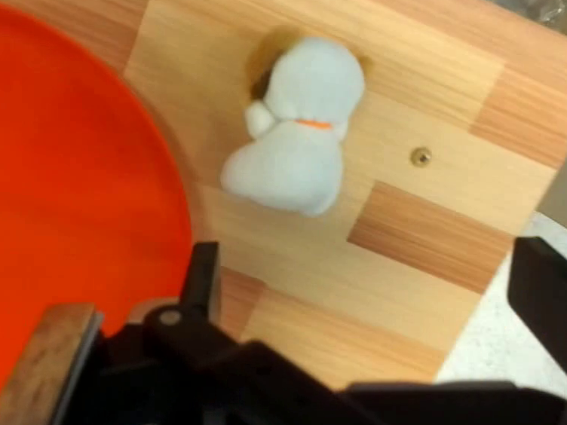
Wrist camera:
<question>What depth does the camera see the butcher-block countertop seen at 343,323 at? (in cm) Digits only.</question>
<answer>24.8</answer>
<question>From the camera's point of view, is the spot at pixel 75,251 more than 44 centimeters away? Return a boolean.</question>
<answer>false</answer>
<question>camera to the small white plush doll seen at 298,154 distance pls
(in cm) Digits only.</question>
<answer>19.8</answer>
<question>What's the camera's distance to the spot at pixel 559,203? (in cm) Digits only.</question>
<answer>65.4</answer>
